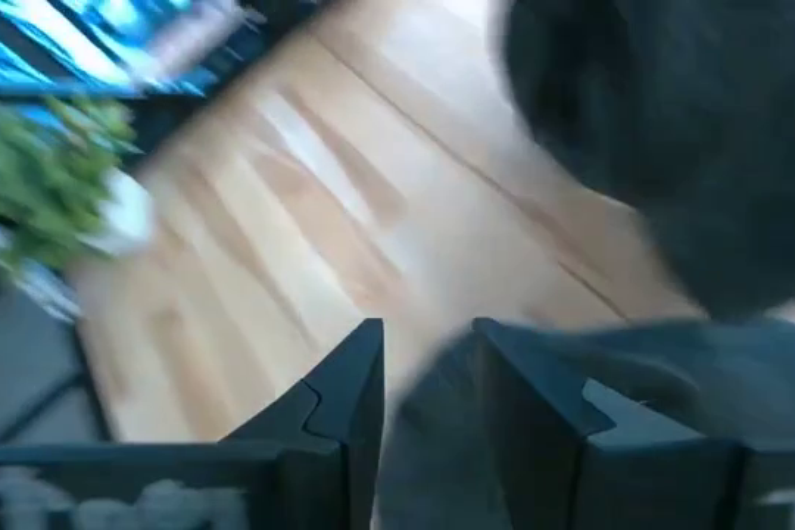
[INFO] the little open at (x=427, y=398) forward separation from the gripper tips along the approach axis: 0.14 metres
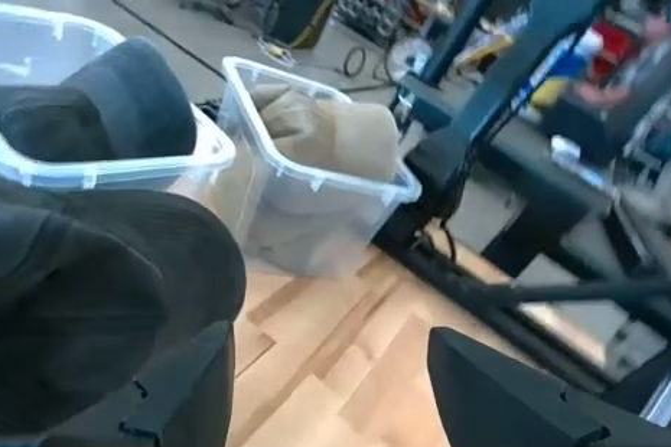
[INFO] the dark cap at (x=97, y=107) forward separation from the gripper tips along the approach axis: 0.31 metres
